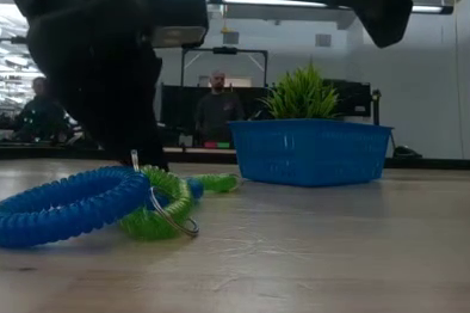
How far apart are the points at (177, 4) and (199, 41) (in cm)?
4.5
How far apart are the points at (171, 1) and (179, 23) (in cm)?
1.5
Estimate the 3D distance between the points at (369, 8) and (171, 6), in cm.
13.4
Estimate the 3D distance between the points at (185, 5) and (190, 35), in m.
0.028
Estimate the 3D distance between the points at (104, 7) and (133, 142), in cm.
8.5
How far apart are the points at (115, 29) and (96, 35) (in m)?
0.009
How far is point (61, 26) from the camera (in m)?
0.172
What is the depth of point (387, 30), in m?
0.290
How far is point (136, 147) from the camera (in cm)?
23.2
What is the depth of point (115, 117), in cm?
22.9
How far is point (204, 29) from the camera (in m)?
0.268
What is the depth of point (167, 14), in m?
0.258
